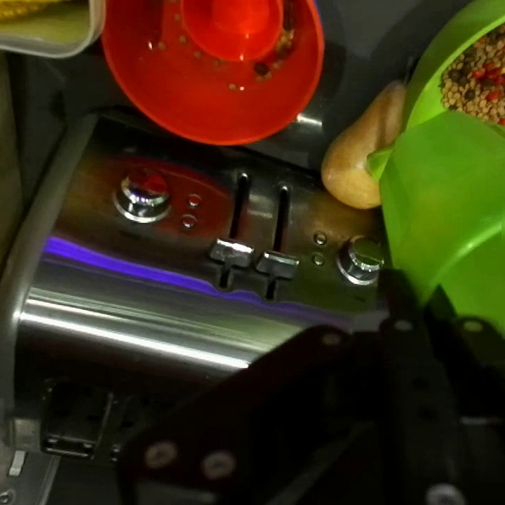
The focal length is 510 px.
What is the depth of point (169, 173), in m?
0.384
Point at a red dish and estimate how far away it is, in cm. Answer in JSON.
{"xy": [224, 106], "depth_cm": 39.1}
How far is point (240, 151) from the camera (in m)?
0.430
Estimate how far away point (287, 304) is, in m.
0.372
